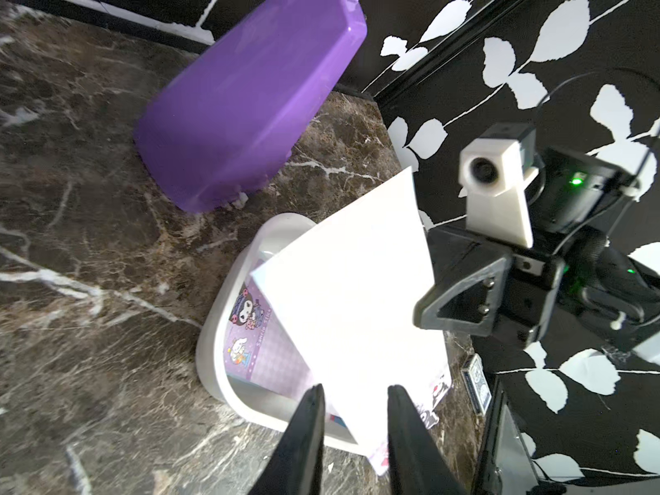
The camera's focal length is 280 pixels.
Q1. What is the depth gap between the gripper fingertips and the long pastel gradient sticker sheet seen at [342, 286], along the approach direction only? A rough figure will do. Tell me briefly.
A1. The long pastel gradient sticker sheet: 54 mm.

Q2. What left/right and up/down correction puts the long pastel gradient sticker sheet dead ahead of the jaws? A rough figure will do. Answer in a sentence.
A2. The offset is 4 mm left and 5 mm up.

